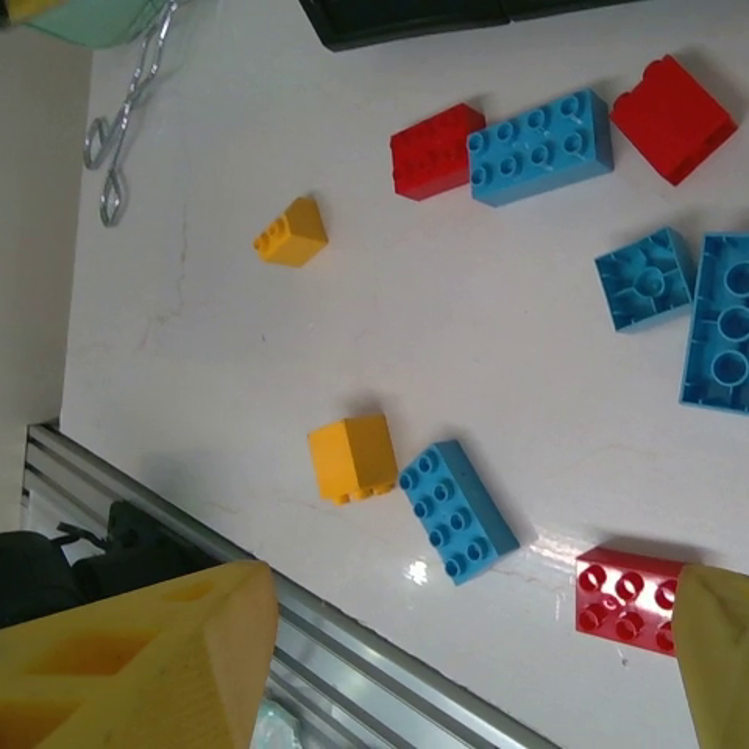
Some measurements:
If this photo were flipped left-to-right, would the long blue brick near (554, 147) be to the right or left of the yellow lego near (294, 237)?
Left

If the camera photo were rotated 360 degrees, which side of the long blue brick near (554, 147) would the yellow lego near (294, 237) appear on: left or right?
Left

